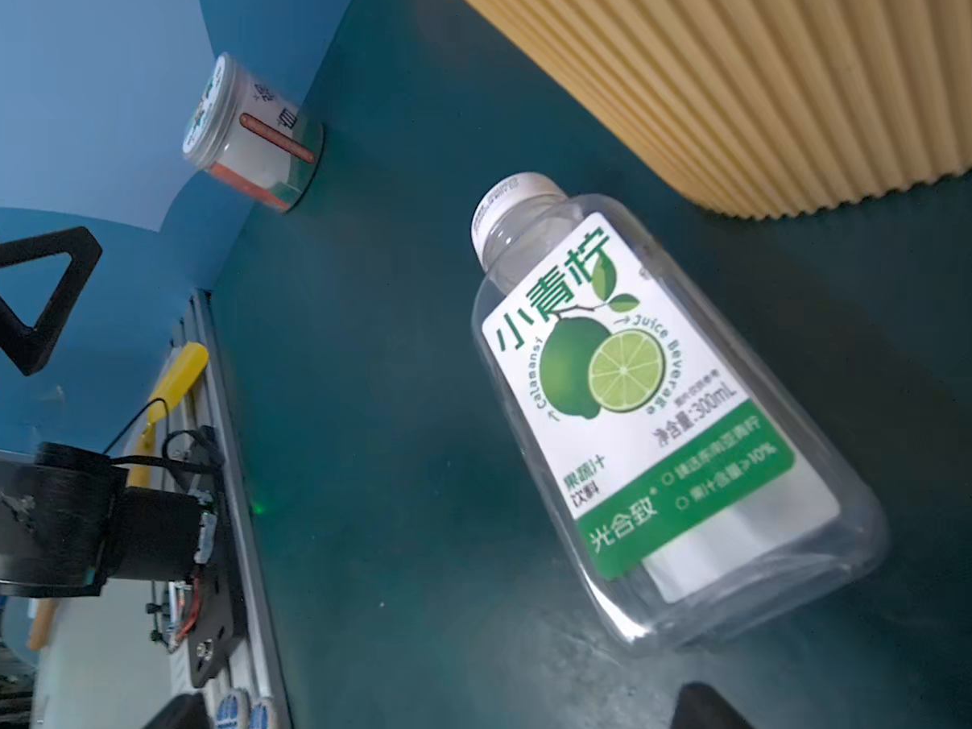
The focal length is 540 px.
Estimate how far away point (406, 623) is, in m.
0.252
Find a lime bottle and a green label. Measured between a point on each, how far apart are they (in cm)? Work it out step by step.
Lime bottle: at (715, 513), depth ≈ 12.4 cm
Green label: at (742, 453), depth ≈ 12.3 cm
Gap in the image plane ≈ 1.4 cm
Depth gap = 12.4 - 12.3 = 0.1 cm
Straight-line distance = sqrt(gap in the image plane^2 + depth gap^2) = sqrt(1.4^2 + 0.1^2) = 1.4 cm
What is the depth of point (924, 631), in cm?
12.4
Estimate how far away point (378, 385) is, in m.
0.316
